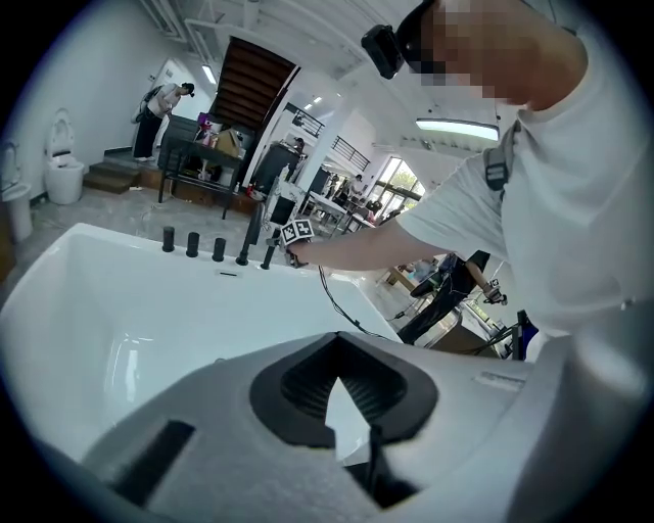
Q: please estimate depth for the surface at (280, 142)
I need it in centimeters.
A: about 226.2 cm
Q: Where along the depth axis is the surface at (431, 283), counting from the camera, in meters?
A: about 1.416 m
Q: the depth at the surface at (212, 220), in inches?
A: about 68.2 in
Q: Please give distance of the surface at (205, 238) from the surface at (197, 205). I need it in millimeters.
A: about 937 mm
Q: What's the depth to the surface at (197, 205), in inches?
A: about 71.3 in
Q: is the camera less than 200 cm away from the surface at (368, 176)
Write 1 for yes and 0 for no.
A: 0
